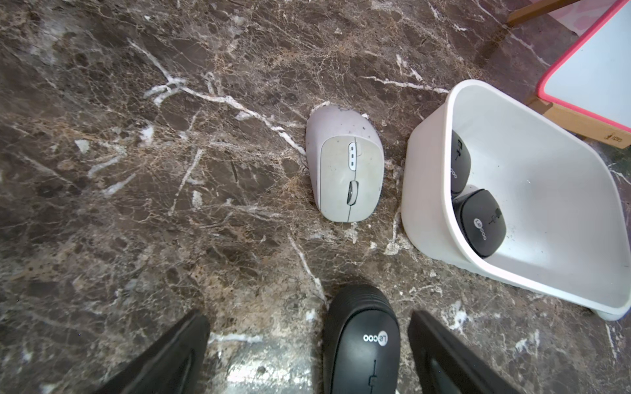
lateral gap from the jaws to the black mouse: Right 38 mm
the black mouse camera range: 155 mm
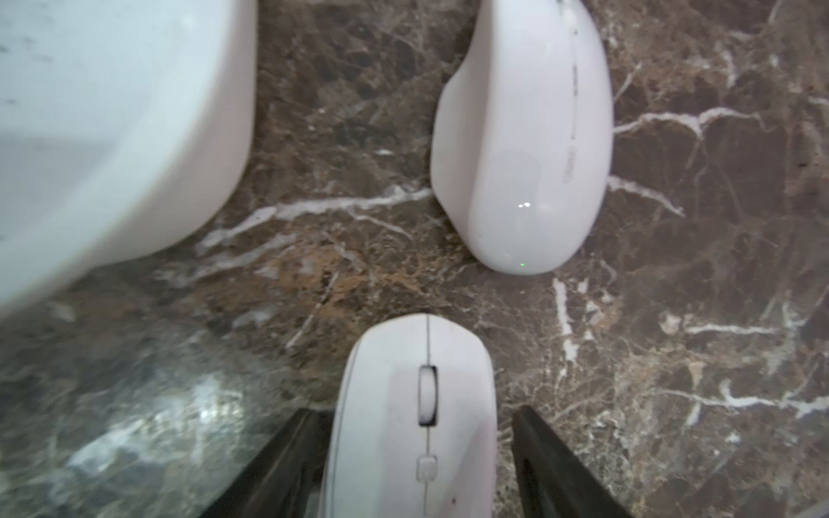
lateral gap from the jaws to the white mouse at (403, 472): Left 3 mm
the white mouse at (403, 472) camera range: 88 mm
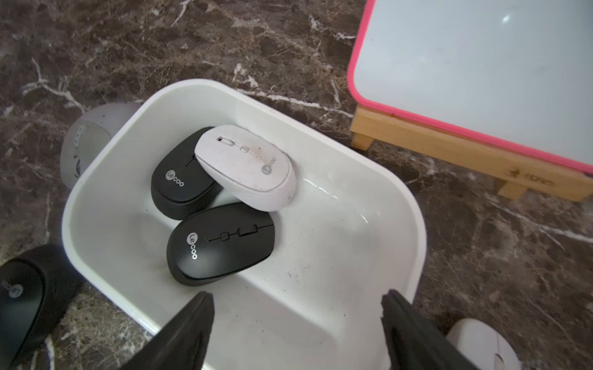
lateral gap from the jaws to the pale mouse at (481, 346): Right 146 mm
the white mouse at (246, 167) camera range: 181 mm
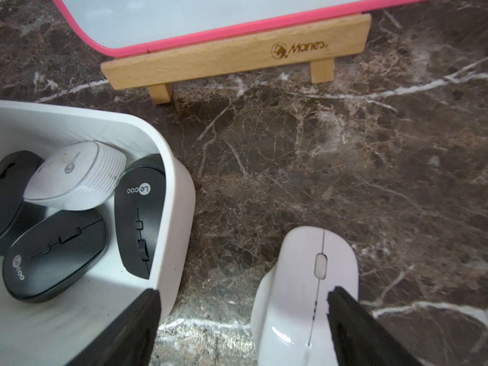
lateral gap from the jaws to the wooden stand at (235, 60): Left 5 mm
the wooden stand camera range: 147 mm
